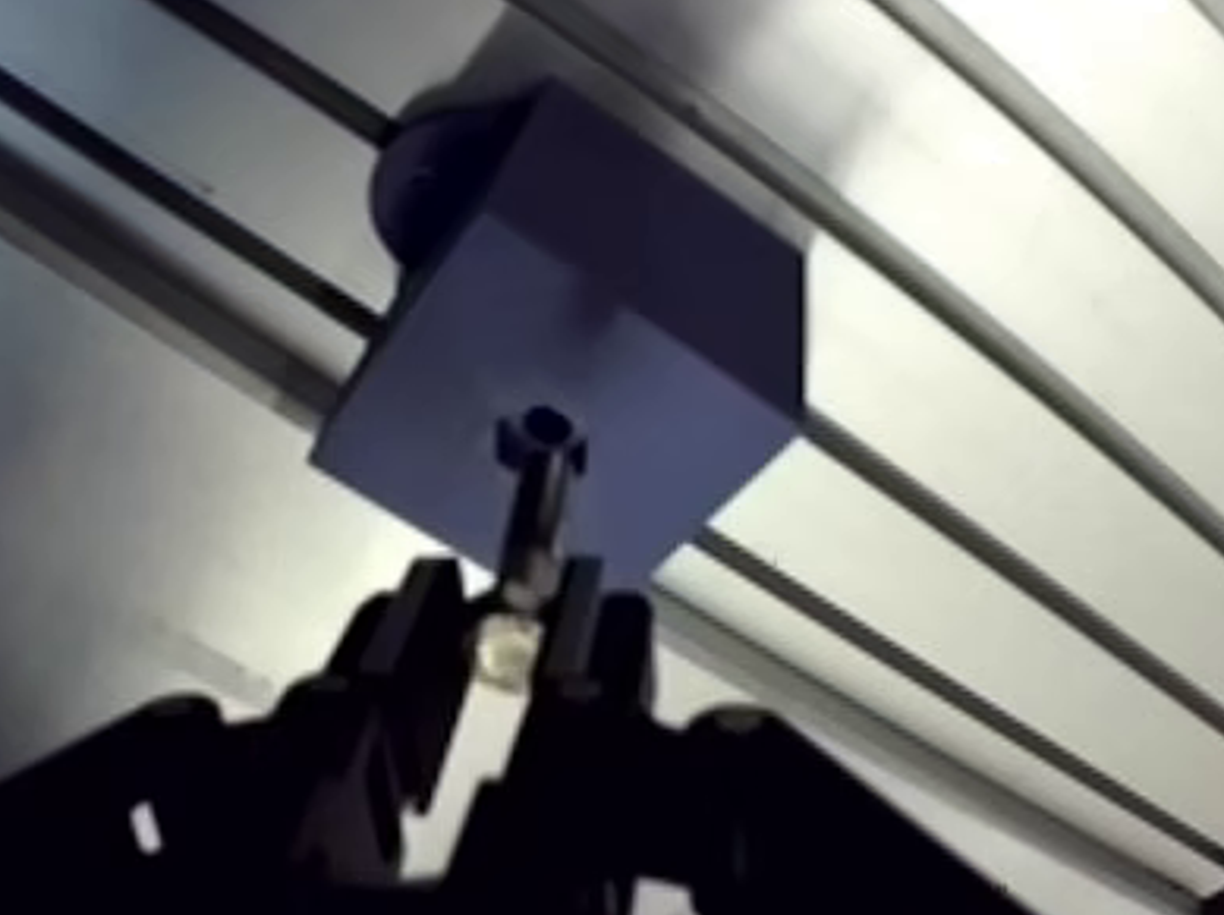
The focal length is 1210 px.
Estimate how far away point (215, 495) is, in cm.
32.9
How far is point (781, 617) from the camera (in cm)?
36.1
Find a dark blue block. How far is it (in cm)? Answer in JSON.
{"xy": [602, 290], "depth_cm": 21.4}
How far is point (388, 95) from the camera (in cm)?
26.1
